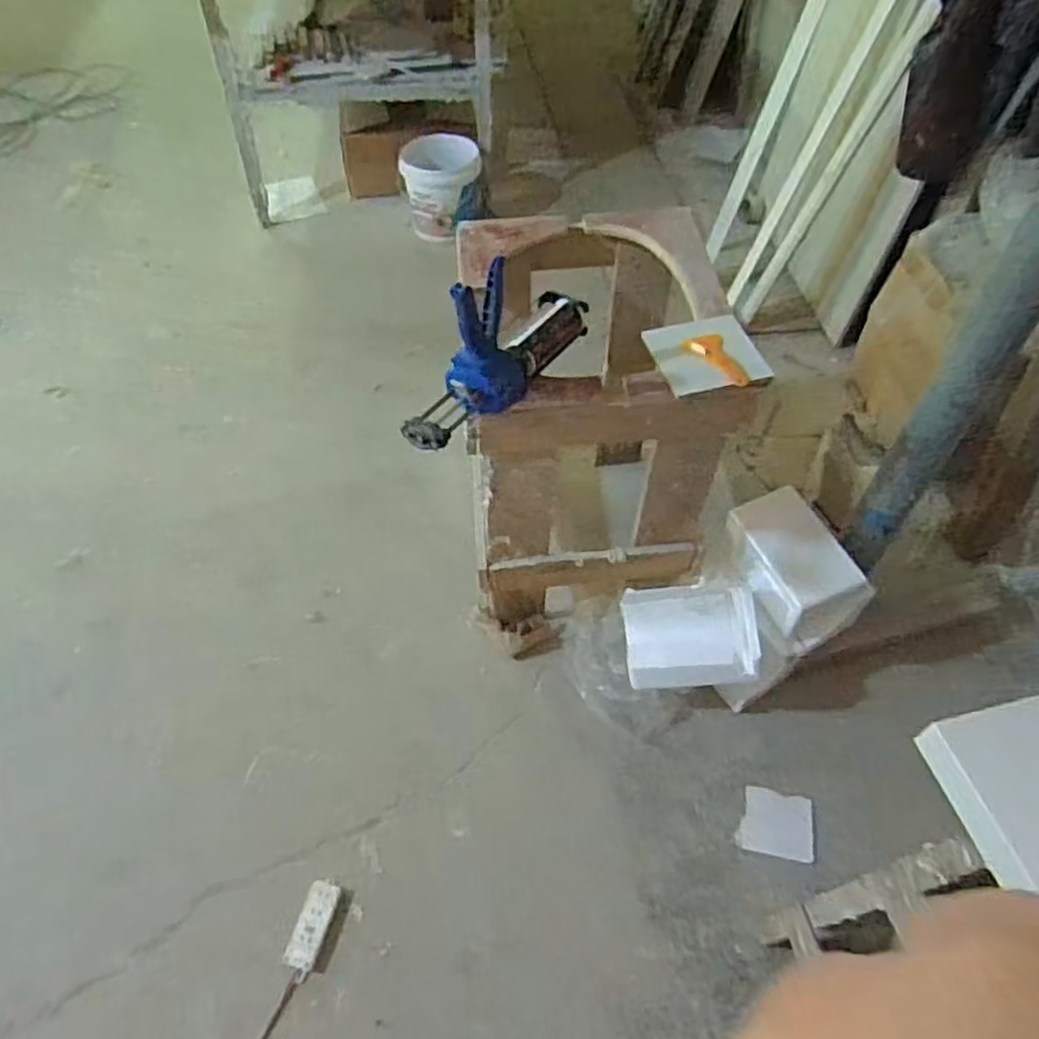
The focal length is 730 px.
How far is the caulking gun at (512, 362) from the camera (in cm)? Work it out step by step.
Edge pixels: (566, 294), (415, 448)
Physical span ≈ 29.5 cm
Span in pixels = √((566 − 415)² + (448 − 294)²) = 216 px
Distance = focal length × physical span ÷ span in pixels = 730 × 29.5 ÷ 216 = 99.7 cm
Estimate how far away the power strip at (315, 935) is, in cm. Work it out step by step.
Edge pixels: (331, 881), (294, 973)
Physical span ≈ 16.9 cm
Span in pixels = √((331 − 294)² + (973 − 881)²) = 99 px
Distance = focal length × physical span ÷ span in pixels = 730 × 16.9 ÷ 99 = 124.6 cm
